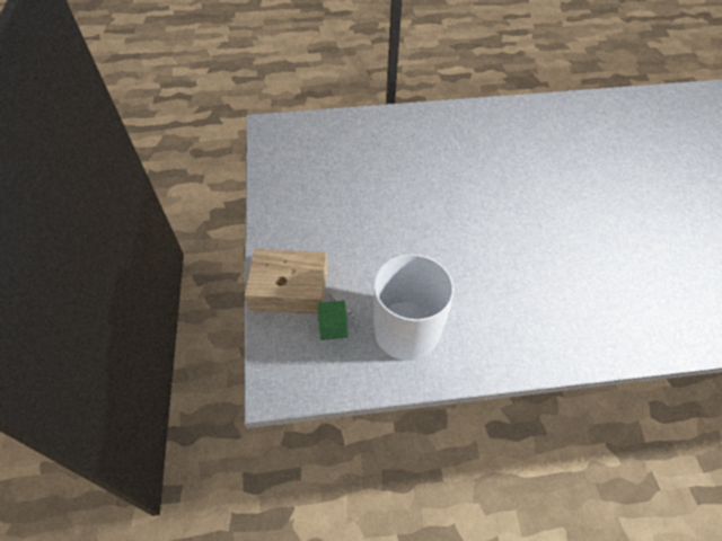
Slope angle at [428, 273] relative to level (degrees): 90
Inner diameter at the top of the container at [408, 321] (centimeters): 13
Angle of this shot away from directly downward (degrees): 35
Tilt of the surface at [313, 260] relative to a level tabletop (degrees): 0
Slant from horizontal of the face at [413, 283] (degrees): 89
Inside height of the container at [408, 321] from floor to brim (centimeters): 16
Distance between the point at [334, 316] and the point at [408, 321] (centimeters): 18
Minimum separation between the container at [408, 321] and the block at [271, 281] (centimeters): 11
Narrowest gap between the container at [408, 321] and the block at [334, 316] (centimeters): 5
